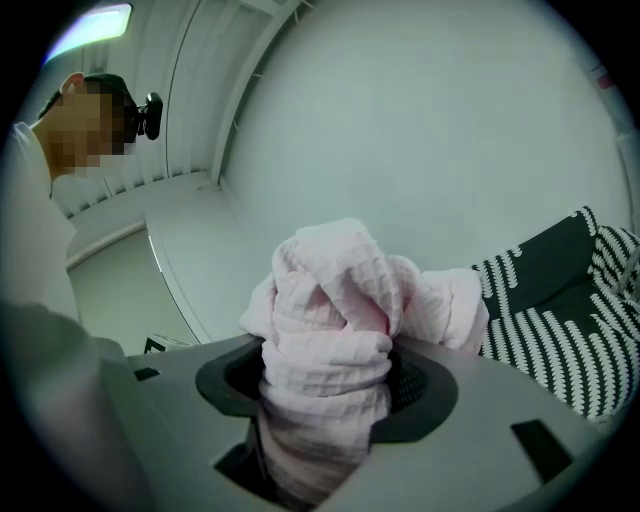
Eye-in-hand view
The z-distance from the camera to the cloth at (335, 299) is 7 cm.
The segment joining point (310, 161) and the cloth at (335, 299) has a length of 109 cm.
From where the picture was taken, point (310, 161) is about 93 cm away.
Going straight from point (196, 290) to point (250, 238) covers 83 cm.
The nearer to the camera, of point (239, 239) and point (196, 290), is point (196, 290).
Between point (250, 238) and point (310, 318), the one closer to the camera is point (310, 318).
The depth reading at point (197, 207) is 145 cm.
